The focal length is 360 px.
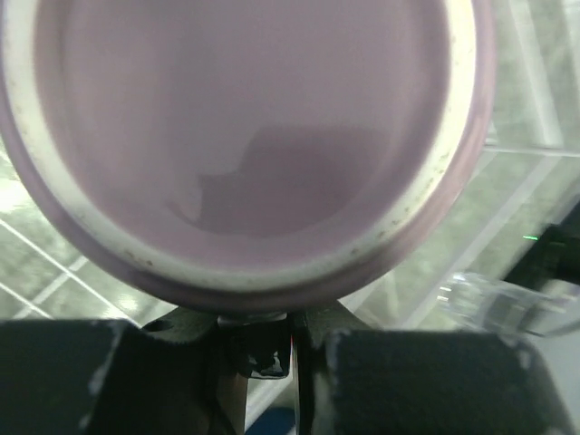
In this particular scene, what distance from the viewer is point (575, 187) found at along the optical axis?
511mm

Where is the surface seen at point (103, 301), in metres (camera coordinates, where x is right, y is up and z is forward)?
(-0.138, -0.061, 0.263)

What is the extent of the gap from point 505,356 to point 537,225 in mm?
561

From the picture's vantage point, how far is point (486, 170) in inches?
16.39

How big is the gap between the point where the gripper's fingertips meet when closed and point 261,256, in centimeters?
9.0

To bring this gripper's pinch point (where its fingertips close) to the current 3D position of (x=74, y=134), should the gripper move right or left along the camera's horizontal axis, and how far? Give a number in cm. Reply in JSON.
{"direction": "left", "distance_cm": 2.8}

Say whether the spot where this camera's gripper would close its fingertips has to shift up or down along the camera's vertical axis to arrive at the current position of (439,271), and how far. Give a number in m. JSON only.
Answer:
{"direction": "down", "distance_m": 0.044}

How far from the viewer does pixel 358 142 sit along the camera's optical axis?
61mm

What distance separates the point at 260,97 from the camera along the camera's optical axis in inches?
2.32

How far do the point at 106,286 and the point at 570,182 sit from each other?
60.0cm

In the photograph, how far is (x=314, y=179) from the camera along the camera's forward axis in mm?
60

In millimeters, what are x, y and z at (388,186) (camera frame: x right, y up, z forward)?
(17, 6, 61)

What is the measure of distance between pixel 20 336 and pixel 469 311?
1.652 ft

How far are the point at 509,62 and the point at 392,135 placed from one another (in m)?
0.434

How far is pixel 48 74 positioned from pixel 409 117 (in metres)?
0.058

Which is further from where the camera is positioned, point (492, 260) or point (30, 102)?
point (492, 260)

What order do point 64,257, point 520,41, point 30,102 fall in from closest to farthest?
point 30,102 → point 64,257 → point 520,41

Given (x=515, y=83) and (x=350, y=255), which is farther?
(x=515, y=83)

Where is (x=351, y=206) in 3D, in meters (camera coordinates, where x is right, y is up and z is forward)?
(0.011, 0.002, 0.061)

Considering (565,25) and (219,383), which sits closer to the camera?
(219,383)

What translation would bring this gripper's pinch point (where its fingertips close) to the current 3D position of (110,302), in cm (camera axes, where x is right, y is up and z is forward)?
(-12.8, -4.4, 11.6)

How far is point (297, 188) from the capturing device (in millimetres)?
60

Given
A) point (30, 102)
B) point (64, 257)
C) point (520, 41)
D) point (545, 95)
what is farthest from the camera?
point (545, 95)

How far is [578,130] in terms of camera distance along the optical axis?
1.579 feet

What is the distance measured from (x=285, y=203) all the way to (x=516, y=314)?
1.702 ft

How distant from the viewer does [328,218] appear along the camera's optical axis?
0.202 ft

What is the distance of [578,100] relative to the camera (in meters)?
0.465
